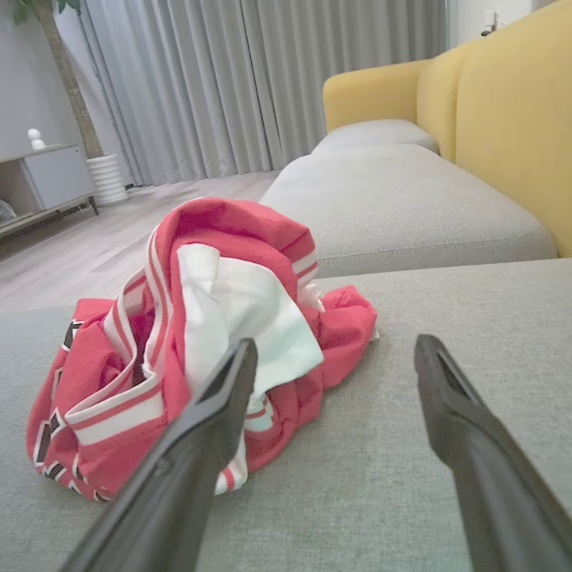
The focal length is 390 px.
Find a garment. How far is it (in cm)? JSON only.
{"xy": [222, 288], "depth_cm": 18.8}
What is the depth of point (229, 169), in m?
3.71
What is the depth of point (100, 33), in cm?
325.2
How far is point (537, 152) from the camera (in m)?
0.71
